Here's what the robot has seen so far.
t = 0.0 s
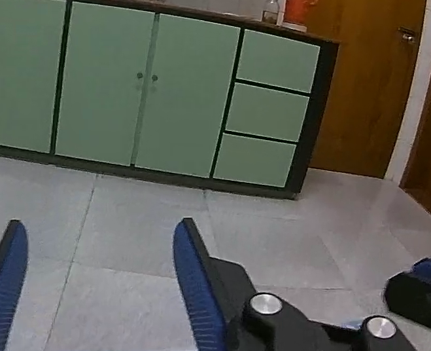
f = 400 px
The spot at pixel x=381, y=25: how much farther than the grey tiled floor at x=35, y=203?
0.88 metres
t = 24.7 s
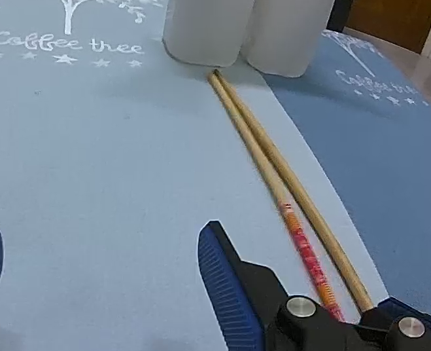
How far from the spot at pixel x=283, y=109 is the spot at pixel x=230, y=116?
0.06 metres
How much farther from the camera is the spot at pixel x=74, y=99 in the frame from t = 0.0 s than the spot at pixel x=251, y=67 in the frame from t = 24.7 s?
1.25 metres
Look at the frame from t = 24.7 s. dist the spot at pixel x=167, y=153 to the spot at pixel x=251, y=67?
0.16 metres
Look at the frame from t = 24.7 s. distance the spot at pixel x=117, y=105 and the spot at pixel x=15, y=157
0.08 metres
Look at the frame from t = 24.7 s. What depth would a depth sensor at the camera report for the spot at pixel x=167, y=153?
0.24 metres
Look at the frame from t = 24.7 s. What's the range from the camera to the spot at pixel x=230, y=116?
0.29 metres
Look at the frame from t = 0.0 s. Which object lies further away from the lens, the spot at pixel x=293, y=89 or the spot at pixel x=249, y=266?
The spot at pixel x=293, y=89
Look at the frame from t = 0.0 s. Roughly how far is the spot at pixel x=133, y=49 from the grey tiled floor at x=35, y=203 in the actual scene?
0.74 metres
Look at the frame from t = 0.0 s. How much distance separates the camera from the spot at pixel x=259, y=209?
1.82 metres
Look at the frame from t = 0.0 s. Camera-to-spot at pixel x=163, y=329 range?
1.02 metres
